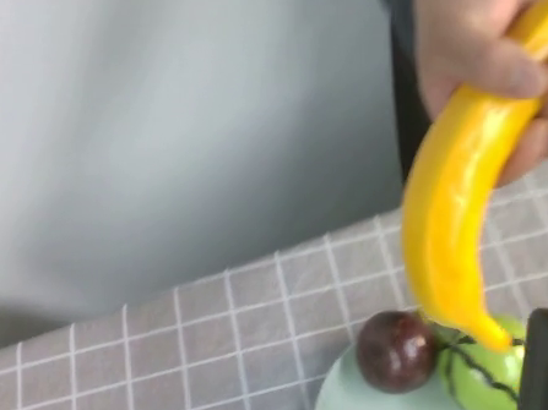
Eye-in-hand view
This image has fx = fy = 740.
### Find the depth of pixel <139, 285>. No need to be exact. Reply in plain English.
I'd say 1213 mm.

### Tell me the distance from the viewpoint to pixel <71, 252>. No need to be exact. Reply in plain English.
I'd estimate 1081 mm.

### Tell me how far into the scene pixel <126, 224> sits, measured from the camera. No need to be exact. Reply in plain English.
Close to 1082 mm.

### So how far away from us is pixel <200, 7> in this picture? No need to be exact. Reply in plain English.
Somewhere near 836 mm.

